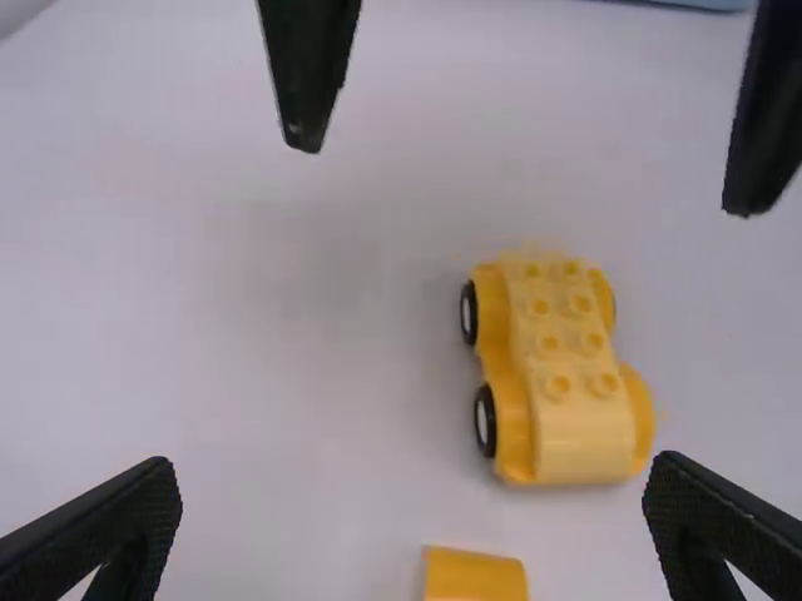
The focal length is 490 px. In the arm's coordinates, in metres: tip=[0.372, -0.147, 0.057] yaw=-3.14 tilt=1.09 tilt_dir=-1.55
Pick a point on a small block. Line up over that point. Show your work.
Small block: at (474, 577)
Going straight down, the gripper lands at: (424, 555)
Error right in the picture ~ 0.015 m
Error up in the picture ~ -0.008 m
Picture right, in the arm's axes = (cos(yaw), sin(yaw)) = (cos(-3.14), sin(-3.14)) = (-1.000, -0.002)
Picture up, in the arm's axes = (-sin(yaw), cos(yaw)) = (0.002, -1.000)
Move = error right * picture right + error up * picture up = 0.015 * (-1.000, -0.002) + (-0.008) * (0.002, -1.000) = (-0.015, 0.008) m
Target = tip + move = (0.372, -0.147) + (-0.015, 0.008) = (0.357, -0.139) m
Distance to move = sqrt((-0.015)**2 + 0.008**2) = 0.017 m
Lined up before moving (within 0.02 m)? 0.017 < 0.02, so yes
